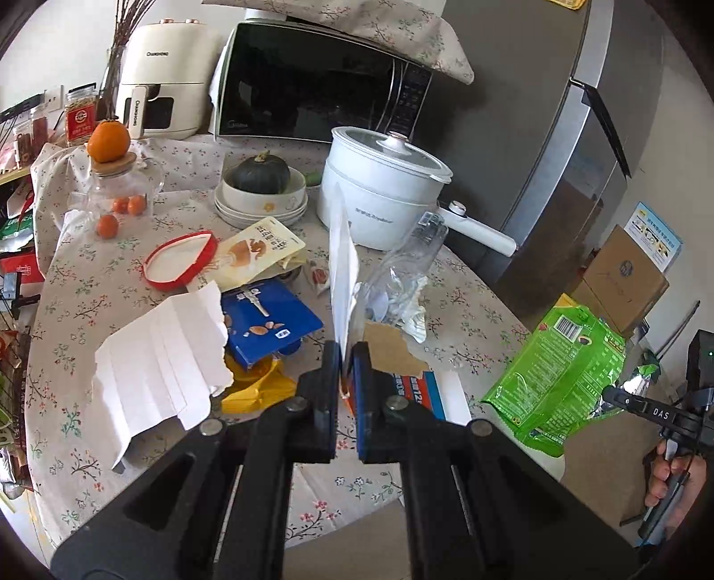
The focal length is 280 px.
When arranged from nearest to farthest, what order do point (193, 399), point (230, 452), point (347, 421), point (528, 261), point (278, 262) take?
point (230, 452) → point (193, 399) → point (347, 421) → point (278, 262) → point (528, 261)

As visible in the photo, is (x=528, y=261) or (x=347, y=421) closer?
(x=347, y=421)

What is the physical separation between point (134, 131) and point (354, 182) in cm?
46.9

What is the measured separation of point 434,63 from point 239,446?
69.2 cm

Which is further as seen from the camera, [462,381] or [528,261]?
[528,261]

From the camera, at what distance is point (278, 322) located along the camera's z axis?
266 mm

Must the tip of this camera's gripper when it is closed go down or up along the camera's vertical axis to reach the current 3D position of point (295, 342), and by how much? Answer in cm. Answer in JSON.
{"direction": "down", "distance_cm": 2.3}

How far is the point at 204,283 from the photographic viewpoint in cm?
29.1

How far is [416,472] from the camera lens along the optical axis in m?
0.049

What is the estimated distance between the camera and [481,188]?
2.038 ft

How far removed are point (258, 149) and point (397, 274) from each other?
0.427 metres

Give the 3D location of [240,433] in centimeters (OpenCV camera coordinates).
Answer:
(-3.0, 4.4, 6.7)

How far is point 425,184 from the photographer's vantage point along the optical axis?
409mm

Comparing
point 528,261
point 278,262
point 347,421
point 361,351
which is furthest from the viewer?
point 528,261

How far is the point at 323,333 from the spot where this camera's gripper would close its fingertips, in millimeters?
210

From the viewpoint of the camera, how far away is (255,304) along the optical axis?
28.3 cm

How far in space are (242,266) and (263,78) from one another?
14.85 inches

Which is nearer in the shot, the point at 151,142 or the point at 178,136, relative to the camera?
the point at 151,142

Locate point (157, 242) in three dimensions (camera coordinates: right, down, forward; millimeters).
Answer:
(-302, -61, 363)

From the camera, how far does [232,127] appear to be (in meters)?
0.446

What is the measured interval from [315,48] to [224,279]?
1.512 ft

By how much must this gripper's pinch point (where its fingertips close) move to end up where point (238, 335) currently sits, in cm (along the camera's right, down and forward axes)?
(-10.2, 1.7, 11.4)

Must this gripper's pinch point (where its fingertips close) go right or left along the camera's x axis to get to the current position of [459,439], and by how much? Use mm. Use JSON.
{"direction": "right", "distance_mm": 32}

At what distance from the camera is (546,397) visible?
0.220 metres

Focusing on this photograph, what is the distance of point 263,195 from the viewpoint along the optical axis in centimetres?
39.8

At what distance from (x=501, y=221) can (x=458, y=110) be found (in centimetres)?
35.6

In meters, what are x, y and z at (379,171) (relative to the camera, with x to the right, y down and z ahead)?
(0.052, -0.166, 0.393)
